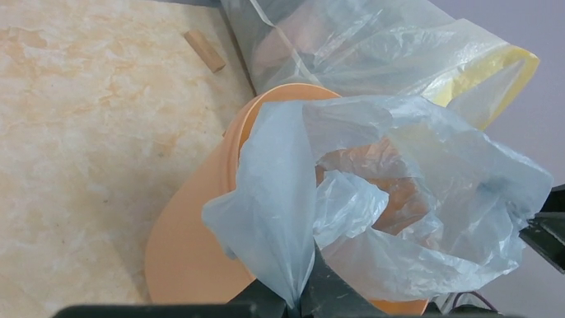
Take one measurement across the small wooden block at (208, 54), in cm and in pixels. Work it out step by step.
Real span ≈ 8.0 cm
Edges: (189, 31), (220, 69)
Apparent span = sqrt((220 - 189)^2 + (69 - 31)^2) = 49 px
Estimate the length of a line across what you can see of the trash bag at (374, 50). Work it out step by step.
Real span ≈ 47.6 cm
Edges: (232, 28), (530, 76)
Apparent span = sqrt((530 - 232)^2 + (76 - 28)^2) = 302 px
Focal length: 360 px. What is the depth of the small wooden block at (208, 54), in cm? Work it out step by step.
Depth = focal length * real span / apparent span = 360 * 8.0 / 49 = 58.8 cm
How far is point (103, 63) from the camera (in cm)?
48.1
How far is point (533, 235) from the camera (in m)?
0.378
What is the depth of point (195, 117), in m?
0.546
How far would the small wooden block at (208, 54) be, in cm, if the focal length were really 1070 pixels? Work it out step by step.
Depth = focal length * real span / apparent span = 1070 * 8.0 / 49 = 174.7 cm
